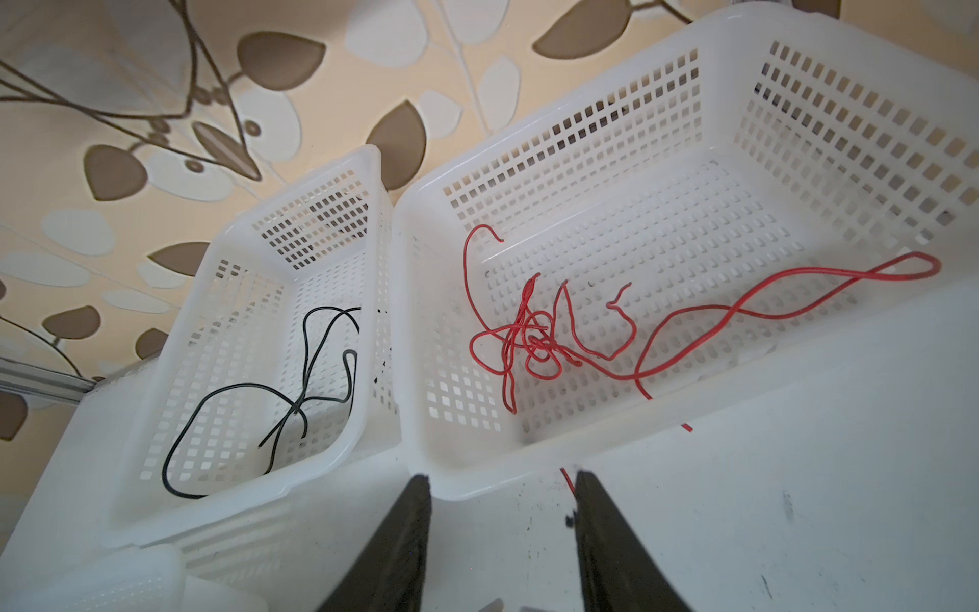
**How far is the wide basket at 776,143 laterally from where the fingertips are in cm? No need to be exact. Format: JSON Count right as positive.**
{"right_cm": 23}

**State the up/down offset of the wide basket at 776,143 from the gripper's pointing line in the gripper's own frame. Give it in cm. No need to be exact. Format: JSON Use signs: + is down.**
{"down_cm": -7}

